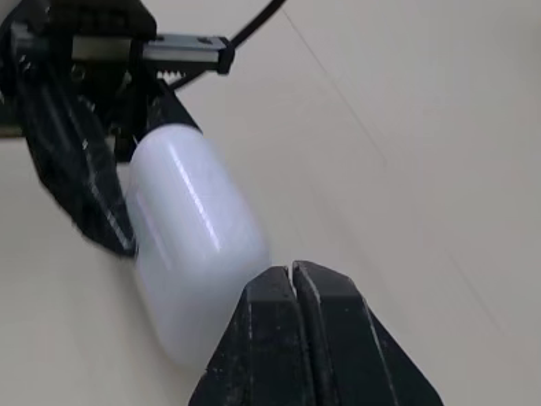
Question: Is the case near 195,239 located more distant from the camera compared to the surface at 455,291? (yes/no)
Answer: no

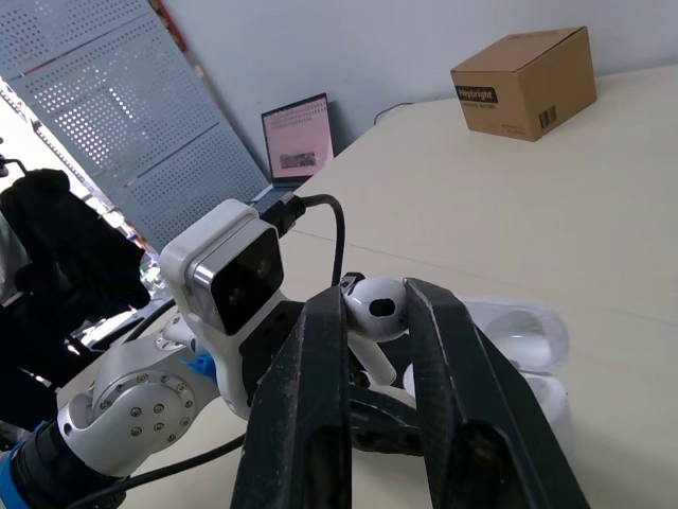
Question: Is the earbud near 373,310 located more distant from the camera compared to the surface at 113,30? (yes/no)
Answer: no

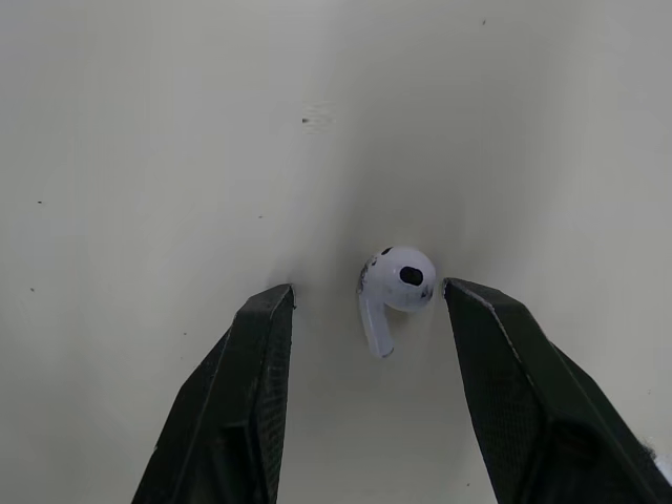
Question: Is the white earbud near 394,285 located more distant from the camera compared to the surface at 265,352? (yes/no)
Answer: yes

